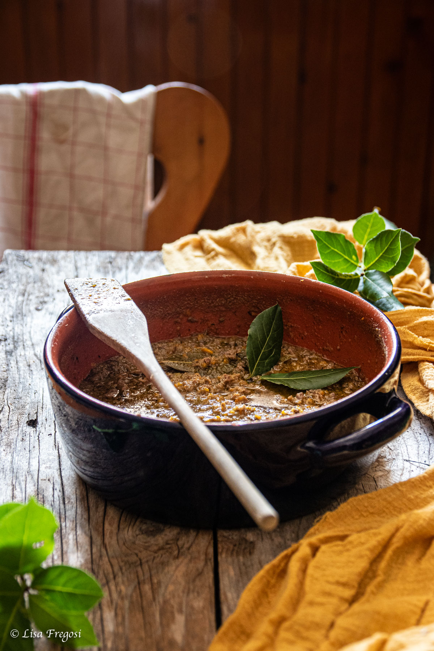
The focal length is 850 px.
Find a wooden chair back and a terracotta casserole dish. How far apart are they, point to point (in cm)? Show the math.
Wooden chair back: pixel (184, 160), depth: about 127.8 cm
Terracotta casserole dish: pixel (258, 448), depth: about 53.2 cm
Gap in the image plane: about 33.3 cm
Depth gap = 127.8 - 53.2 = 74.6 cm
Straight-line distance = sqrt(gap in the image plane^2 + depth gap^2) = sqrt(33.3^2 + 74.6^2) = 81.7 cm
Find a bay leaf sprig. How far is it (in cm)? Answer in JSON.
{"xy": [373, 261], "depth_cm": 78.6}
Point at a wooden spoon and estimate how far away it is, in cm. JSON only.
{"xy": [139, 350], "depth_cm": 59.8}
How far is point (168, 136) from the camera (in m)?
1.28
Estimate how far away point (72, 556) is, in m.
0.56
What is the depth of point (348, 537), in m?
0.56
